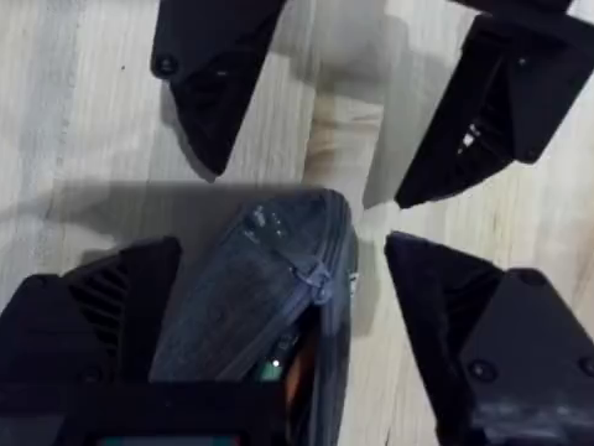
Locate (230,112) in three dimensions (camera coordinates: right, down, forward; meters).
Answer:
(-0.027, -0.046, 0.185)

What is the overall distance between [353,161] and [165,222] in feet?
0.404

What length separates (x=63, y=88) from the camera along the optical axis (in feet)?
0.791

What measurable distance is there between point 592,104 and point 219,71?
300mm

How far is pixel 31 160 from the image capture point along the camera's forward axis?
0.240m

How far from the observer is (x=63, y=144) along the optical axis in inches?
9.59

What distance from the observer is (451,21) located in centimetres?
30.3

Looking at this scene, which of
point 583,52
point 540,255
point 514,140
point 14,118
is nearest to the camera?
point 583,52

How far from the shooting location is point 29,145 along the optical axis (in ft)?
0.783

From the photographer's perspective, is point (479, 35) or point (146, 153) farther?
point (146, 153)

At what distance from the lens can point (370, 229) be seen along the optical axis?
299mm

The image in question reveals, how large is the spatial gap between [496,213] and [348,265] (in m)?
0.168

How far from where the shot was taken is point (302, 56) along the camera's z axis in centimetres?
27.7

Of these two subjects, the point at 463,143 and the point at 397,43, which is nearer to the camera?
the point at 463,143

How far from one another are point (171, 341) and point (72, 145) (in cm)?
12.1

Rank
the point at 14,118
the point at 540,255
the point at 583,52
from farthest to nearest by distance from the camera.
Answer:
the point at 540,255, the point at 14,118, the point at 583,52

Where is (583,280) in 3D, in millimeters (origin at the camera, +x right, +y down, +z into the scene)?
(216, 44, 351)

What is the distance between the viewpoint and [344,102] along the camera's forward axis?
11.29 inches

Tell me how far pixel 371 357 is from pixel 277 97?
0.592 ft

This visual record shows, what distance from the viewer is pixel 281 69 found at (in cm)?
27.4

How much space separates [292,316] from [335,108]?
0.148 metres

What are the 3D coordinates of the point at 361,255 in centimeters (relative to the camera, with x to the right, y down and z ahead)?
(4.2, 2.1, 29.9)
